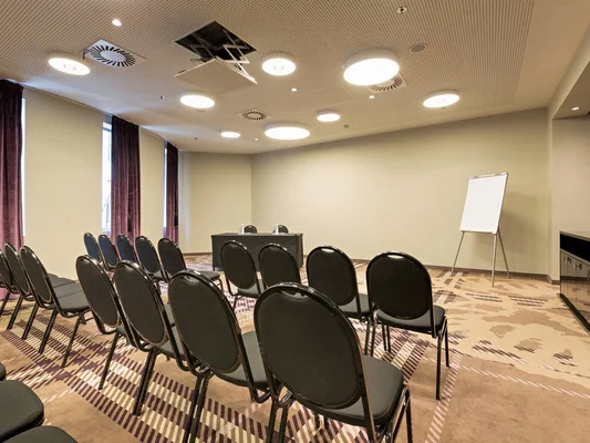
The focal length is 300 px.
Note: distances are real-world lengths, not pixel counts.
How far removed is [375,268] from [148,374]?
1.62 metres

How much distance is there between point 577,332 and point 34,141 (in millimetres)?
7668

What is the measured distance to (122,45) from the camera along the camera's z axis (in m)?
3.31

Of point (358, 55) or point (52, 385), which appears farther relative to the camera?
point (358, 55)

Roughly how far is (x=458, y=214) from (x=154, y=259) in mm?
5966

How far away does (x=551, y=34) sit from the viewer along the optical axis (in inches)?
127

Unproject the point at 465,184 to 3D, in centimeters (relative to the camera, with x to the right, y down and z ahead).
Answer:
(360, -78, 637)

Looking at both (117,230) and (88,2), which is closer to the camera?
(88,2)

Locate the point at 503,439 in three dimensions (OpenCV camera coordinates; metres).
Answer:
(1.15, 1.20, 1.67)

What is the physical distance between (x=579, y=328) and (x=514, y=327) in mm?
670

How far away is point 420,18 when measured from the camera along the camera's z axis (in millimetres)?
2894

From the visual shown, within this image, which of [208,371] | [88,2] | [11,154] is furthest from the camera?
[11,154]

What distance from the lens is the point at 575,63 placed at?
3707 mm

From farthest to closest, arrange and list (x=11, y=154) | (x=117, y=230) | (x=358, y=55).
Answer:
(x=117, y=230), (x=11, y=154), (x=358, y=55)

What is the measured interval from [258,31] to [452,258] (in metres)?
5.81

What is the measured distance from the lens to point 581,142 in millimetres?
4863

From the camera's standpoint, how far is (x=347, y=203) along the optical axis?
7.93 metres

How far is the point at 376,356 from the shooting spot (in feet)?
8.68

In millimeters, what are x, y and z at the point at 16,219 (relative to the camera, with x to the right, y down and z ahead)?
(-4145, -24, 4390)

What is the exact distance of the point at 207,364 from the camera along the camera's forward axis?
145 centimetres

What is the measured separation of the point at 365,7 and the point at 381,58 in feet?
2.61

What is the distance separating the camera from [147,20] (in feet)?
9.40

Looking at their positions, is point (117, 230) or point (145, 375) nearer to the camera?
point (145, 375)
